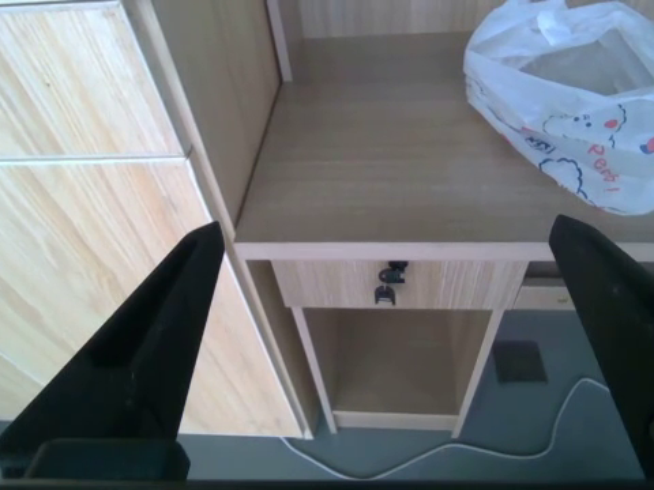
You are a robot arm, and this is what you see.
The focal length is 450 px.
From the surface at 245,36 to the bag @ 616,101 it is 38.0 centimetres.
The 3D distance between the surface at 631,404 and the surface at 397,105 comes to 54.3 centimetres.
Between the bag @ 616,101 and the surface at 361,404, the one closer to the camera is the bag @ 616,101.
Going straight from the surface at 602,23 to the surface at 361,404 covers 75.2 centimetres.
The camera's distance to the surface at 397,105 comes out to 58.7 centimetres.
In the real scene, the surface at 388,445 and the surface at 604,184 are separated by 74.6 centimetres, point to point.
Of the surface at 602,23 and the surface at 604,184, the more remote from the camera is the surface at 602,23.
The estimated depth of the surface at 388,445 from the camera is 94.5 centimetres.
